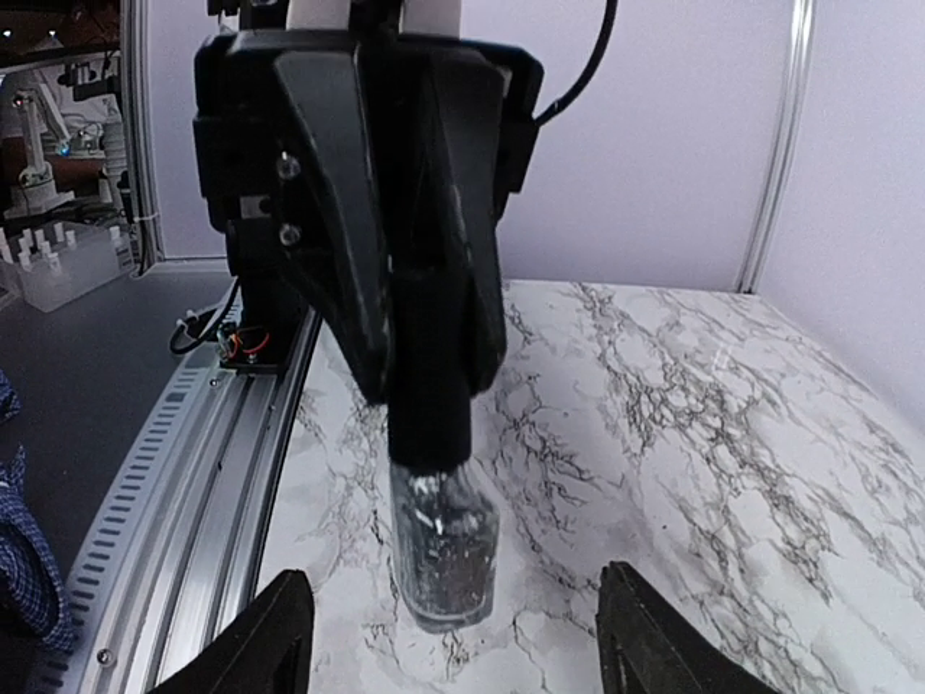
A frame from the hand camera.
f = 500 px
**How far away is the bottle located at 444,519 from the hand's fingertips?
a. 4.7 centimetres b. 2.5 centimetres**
b

